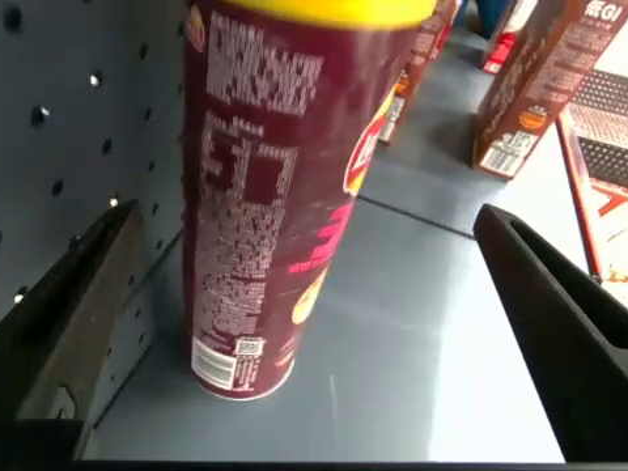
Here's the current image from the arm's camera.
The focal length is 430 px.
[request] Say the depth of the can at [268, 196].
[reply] around 12.8 centimetres
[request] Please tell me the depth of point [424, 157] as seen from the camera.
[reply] around 43.4 centimetres
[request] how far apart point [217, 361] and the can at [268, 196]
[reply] around 10.1 centimetres
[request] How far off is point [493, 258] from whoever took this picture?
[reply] around 12.0 centimetres
